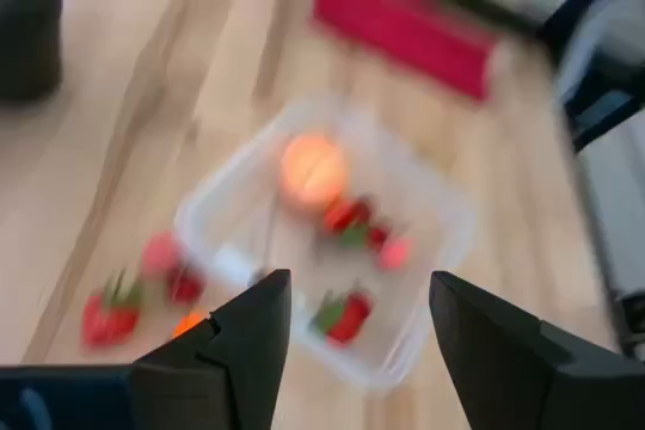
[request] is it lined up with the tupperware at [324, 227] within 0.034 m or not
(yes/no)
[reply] no
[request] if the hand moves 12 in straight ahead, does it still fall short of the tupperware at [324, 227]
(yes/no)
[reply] no
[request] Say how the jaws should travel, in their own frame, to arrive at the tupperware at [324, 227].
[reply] left by 0.014 m; down by 0.073 m; forward by 0.233 m
